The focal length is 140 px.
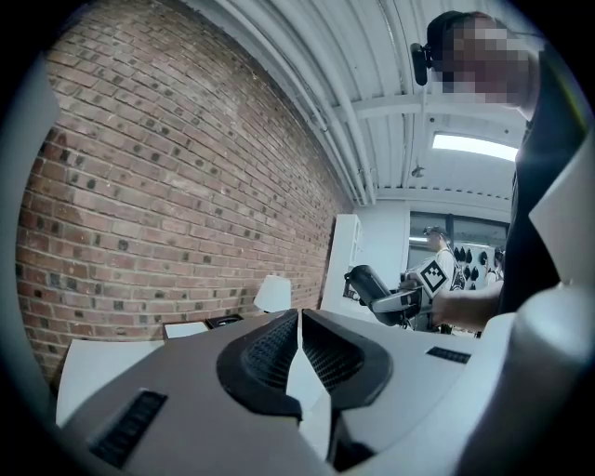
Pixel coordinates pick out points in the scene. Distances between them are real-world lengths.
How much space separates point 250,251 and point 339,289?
1.248 meters

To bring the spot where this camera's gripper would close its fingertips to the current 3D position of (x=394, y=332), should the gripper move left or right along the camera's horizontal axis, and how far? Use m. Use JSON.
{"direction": "right", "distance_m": 0.049}

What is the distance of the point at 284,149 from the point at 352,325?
1.193 metres

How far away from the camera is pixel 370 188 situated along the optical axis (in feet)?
6.807

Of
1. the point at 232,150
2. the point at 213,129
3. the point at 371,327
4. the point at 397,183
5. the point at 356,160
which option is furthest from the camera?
the point at 397,183

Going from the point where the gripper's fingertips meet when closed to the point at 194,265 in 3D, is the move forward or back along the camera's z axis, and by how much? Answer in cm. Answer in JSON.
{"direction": "forward", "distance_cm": 45.1}

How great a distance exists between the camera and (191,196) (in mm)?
521

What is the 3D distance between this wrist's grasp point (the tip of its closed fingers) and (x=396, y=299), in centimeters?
23.9

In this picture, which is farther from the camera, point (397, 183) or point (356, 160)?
point (397, 183)

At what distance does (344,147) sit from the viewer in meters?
1.399

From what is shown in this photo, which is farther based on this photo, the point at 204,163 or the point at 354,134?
the point at 354,134

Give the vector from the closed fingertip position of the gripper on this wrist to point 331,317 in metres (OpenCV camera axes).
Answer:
(0.018, 0.006, -0.015)

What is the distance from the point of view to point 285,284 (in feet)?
2.599

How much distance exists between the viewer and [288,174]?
1058 millimetres

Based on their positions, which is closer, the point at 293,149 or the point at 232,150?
the point at 232,150

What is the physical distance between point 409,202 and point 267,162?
9.720ft

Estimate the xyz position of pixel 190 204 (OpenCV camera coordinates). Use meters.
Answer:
(-0.474, -0.148, 0.522)

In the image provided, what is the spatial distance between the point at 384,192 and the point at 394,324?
3.082 metres

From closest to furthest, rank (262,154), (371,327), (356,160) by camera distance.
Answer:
(371,327), (262,154), (356,160)

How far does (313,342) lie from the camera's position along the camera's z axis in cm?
8.6

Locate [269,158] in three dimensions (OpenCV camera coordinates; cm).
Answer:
(-19.4, -55.1, 87.5)

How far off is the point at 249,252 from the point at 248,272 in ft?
0.424

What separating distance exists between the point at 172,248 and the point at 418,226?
355.8cm

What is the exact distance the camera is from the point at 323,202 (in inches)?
64.72

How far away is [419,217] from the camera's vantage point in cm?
236.6

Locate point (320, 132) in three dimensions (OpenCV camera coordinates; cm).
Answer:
(25.8, -119.6, 134.4)

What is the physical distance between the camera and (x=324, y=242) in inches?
68.65
